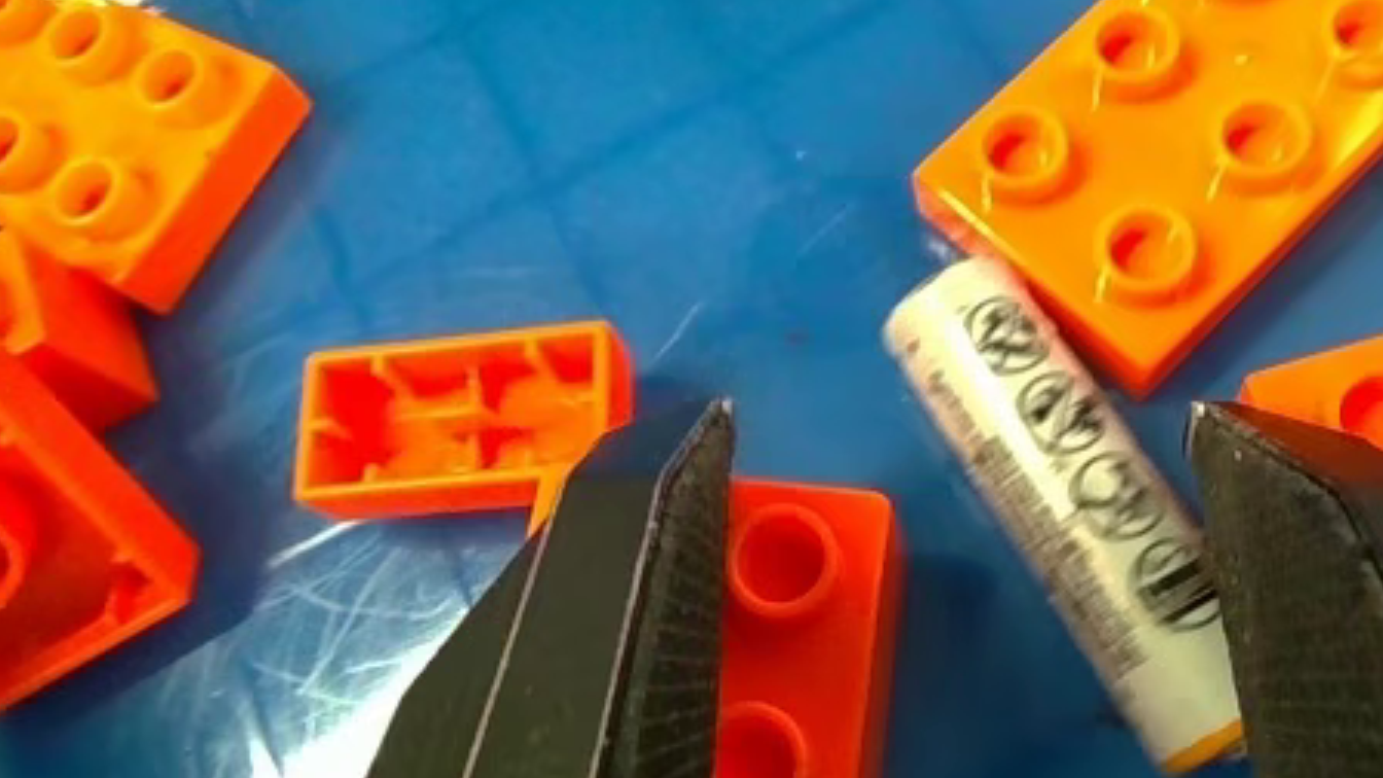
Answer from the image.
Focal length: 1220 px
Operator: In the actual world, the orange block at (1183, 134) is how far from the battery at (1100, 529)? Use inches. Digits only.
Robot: 1.7
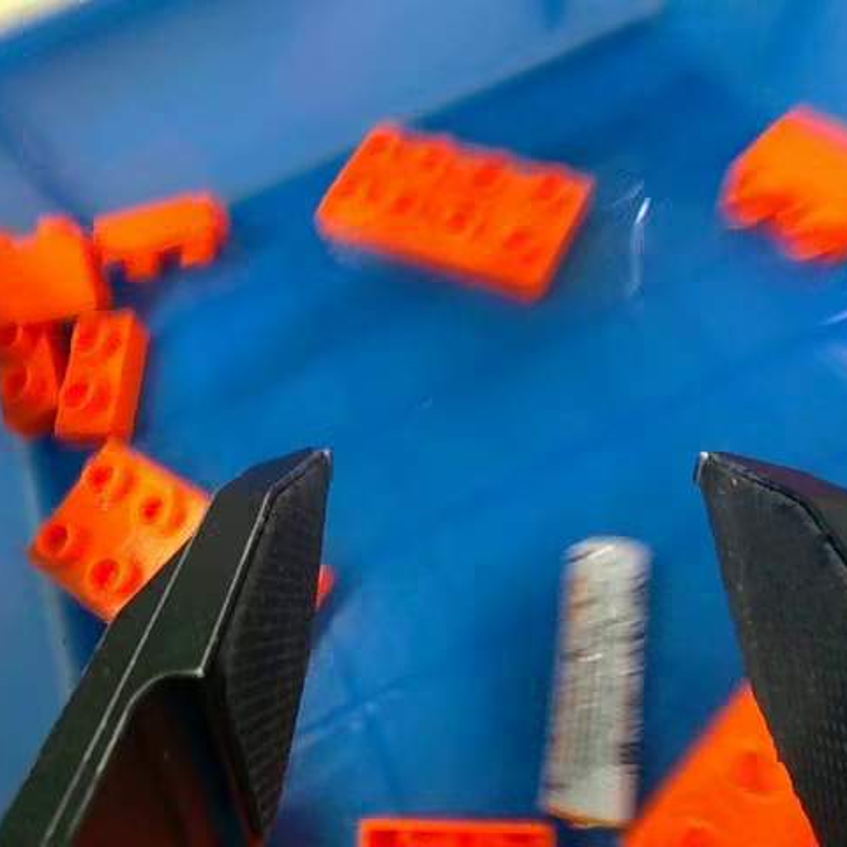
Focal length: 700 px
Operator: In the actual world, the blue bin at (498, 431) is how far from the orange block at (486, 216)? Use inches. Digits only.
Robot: 2.2
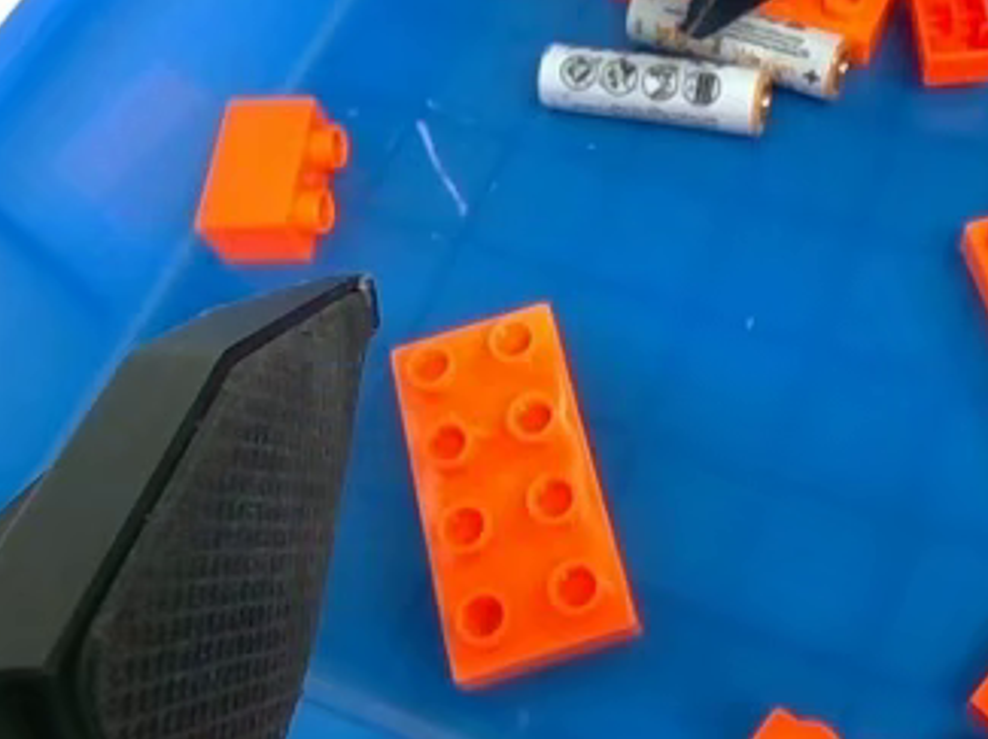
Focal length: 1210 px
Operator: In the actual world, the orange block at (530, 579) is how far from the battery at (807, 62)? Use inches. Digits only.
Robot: 4.3
